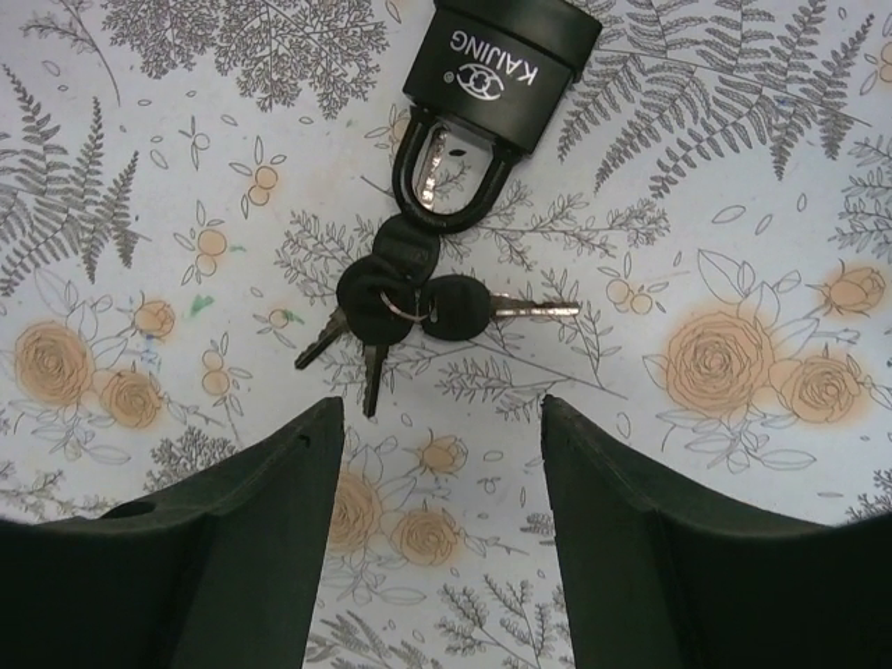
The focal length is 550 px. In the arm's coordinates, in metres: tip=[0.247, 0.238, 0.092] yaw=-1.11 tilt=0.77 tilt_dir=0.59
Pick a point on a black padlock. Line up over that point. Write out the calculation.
Black padlock: at (494, 70)
Going straight down, the gripper lands at: (468, 365)
Gap right in the picture: about 0.011 m
Gap up in the picture: about 0.106 m
Picture right, in the arm's axes = (cos(yaw), sin(yaw)) = (cos(-1.11), sin(-1.11)) = (0.445, -0.896)
Picture up, in the arm's axes = (-sin(yaw), cos(yaw)) = (0.896, 0.445)
Move = gap right * picture right + gap up * picture up = 0.011 * (0.445, -0.896) + 0.106 * (0.896, 0.445) = (0.100, 0.037) m
New position = tip + move = (0.247, 0.238) + (0.100, 0.037) = (0.347, 0.275) m
Distance to move = sqrt(0.100^2 + 0.037^2) = 0.107 m
Lined up to begin with (within 0.02 m)? 0.107 >= 0.02, so no
